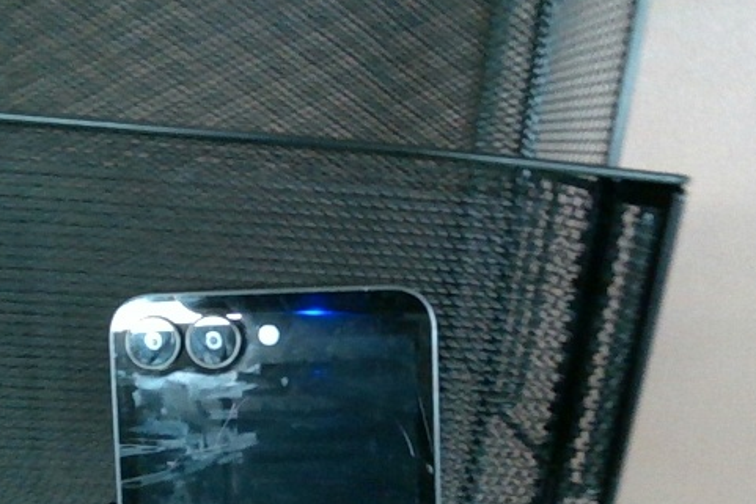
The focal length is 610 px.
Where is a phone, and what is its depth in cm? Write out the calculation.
Location: (275, 413)
Opposite edges: (116, 473), (437, 465)
Span in pixels = √((437 − 116)² + (473 − 465)²) = 321 px
Physical span ≈ 7.5 cm
Depth = focal length × physical span ÷ span in pixels = 610 × 7.5 ÷ 321 = 14.3 cm
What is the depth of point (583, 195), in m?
0.149
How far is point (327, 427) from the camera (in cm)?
14.3
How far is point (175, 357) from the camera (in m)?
0.139
